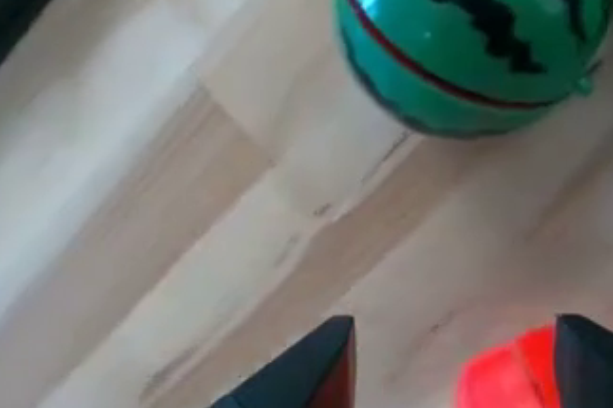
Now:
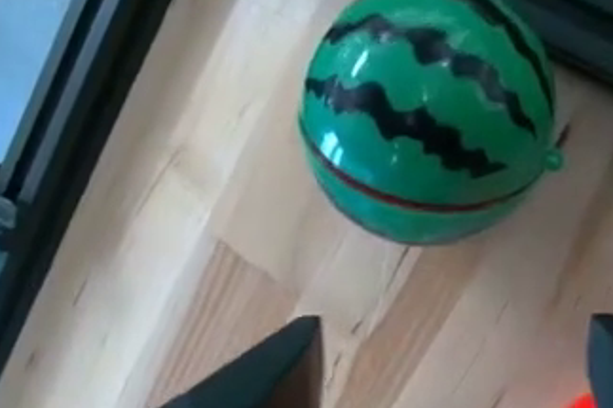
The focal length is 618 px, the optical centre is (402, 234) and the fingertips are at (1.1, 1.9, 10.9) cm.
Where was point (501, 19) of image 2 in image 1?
out of view
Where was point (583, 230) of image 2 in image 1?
[583, 169]
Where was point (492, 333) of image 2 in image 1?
[460, 250]
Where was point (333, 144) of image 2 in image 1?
out of view
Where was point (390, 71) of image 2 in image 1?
out of view
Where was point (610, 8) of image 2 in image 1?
out of view
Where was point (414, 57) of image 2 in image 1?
out of view
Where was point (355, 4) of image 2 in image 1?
out of view
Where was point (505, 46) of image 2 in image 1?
out of view
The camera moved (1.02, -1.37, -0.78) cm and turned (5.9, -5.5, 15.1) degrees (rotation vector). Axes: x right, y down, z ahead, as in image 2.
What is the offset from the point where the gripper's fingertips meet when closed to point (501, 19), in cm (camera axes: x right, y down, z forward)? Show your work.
Match in image 1: out of view, so can't triangulate
Depth: about 12.9 cm
Right of the camera = (x - centre x) * depth / focal length = (501 - 402) * 12.9 / 618 = 2.1 cm
Down from the camera = (y - centre y) * depth / focal length = (19 - 234) * 12.9 / 618 = -4.5 cm
Offset = (right, down, depth) - fingertips = (2.1, -4.5, 12.9) - (1.1, 1.9, 10.9) = (1.0, -6.4, 2.0) cm
Between the fingers? no
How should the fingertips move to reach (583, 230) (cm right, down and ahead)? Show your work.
Match in image 1: (583, 169)
Lens distortion: small
Without the rotation = (583, 169) rotated by (-5.9, 5.5, -15.1) degrees = (631, 177)
Disparity in y = 177 - 230 = -53 px
Pixels from centre = 177 - 234 = -57 px
Depth = (focal length * move down - pixels from centre * move ahead) / disparity = (618 * (-1.37) - (-57) * (-0.78)) / (-53) = (-846.66 - 44.46) / (-53) = -891.12 / (-53) = 16.8 cm
Right of the camera = (x - centre x) * depth / focal length = (583 - 402) * 16.8 / 618 = 4.9 cm
Down from the camera = (y - centre y) * depth / focal length = (230 - 234) * 16.8 / 618 = -0.1 cm
Offset = (right, down, depth) - fingertips = (4.9, -0.1, 16.8) - (1.1, 1.9, 10.9) = (3.8, -2.0, 5.9) cm
Between the fingers? no
